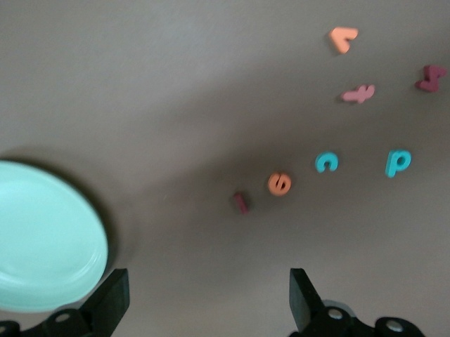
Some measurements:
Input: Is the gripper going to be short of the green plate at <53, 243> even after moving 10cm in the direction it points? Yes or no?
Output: Yes.
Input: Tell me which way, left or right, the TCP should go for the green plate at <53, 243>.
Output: left
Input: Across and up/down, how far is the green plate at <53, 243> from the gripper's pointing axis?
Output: 20.2cm to the left, 4.1cm down.
